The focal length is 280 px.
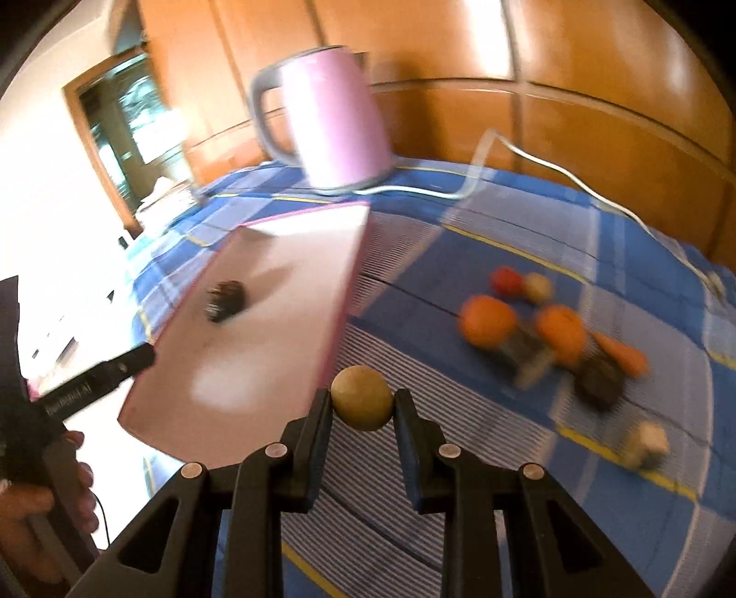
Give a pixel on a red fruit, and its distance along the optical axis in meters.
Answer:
(505, 278), 0.206 meters

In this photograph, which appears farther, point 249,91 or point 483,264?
point 249,91

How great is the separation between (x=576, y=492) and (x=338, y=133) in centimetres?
46.6

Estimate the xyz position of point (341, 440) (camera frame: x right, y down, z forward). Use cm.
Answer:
(-1.3, 7.4, 16.5)

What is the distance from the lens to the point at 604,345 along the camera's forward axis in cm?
15.9

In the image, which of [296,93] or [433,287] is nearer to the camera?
[433,287]

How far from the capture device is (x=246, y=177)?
0.71 meters

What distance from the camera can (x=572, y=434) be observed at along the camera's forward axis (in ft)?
0.43

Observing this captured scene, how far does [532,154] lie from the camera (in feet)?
1.10

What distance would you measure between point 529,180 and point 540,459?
39.1cm

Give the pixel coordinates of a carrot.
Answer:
(623,354)

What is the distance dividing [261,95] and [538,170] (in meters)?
0.45

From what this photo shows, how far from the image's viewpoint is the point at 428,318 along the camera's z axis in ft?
0.71

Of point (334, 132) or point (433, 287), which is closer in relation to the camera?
point (433, 287)

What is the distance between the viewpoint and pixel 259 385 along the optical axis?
0.660 ft

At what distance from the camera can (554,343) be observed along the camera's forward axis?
0.15 meters

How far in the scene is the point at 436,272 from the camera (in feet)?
0.82

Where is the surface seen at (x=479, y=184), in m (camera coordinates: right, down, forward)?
(0.171, -0.198, 0.352)

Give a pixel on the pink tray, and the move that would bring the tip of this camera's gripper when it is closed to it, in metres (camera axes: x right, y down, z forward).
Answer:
[322, 258], offset (-0.042, -0.103, 0.165)

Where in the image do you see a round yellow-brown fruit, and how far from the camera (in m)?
[362,398], 0.105 m

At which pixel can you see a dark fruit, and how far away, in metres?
(600, 384), 0.129 metres

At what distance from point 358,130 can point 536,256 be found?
294mm
